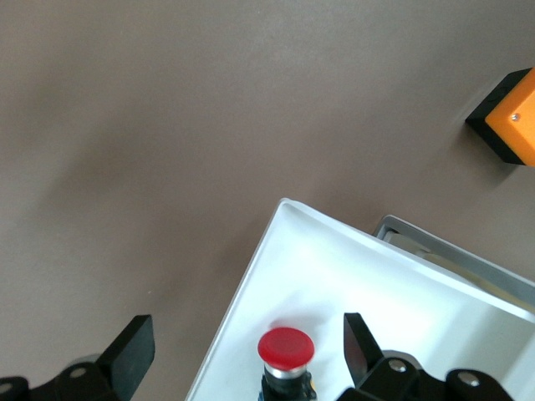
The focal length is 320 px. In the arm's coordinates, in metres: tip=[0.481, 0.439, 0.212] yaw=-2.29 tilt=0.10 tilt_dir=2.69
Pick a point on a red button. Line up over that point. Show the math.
Red button: at (285, 347)
Where the gripper would land: (250, 268)
Error right in the image ≈ 0.023 m
Error up in the image ≈ -0.053 m
Image right, in the arm's axes = (cos(yaw), sin(yaw)) = (cos(-2.29), sin(-2.29)) = (-0.659, -0.752)
Image up, in the arm's axes = (-sin(yaw), cos(yaw)) = (0.752, -0.659)
Move = error right × image right + error up × image up = 0.023 × (-0.659, -0.752) + (-0.053) × (0.752, -0.659) = (-0.055, 0.018) m
Target = tip + move = (0.481, 0.439) + (-0.055, 0.018) = (0.426, 0.457) m
Length of the move = √((-0.055)² + 0.018²) = 0.058 m
Already lined up (within 0.02 m)? 0.058 ≥ 0.02, so no
